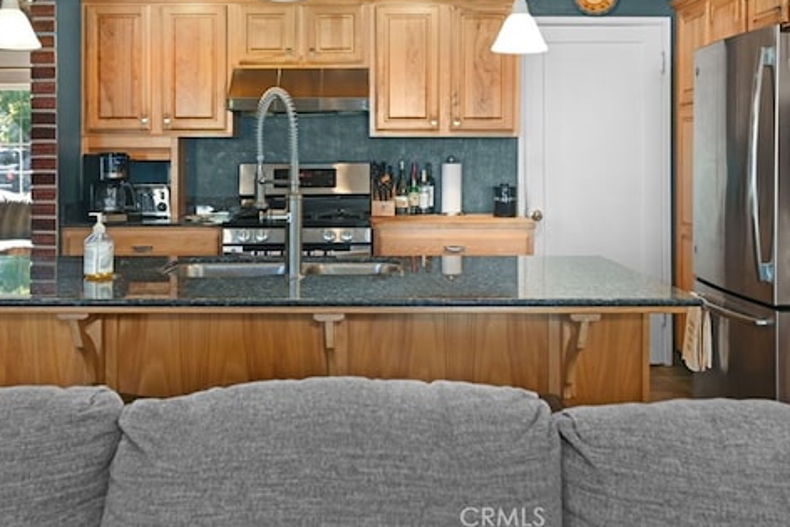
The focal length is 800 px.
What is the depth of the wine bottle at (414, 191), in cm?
508.2
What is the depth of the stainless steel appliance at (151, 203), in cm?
499.6
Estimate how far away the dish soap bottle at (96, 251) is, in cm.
249.4
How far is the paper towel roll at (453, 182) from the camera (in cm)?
507.0
